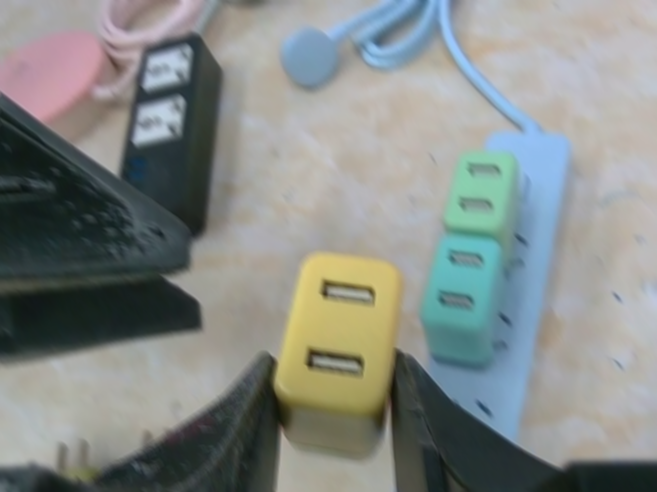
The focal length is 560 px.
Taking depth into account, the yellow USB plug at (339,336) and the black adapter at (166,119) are eleven inches apart.
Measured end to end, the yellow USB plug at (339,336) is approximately two inches.
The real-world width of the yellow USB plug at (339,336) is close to one inch.
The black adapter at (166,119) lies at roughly fourteen inches from the camera.
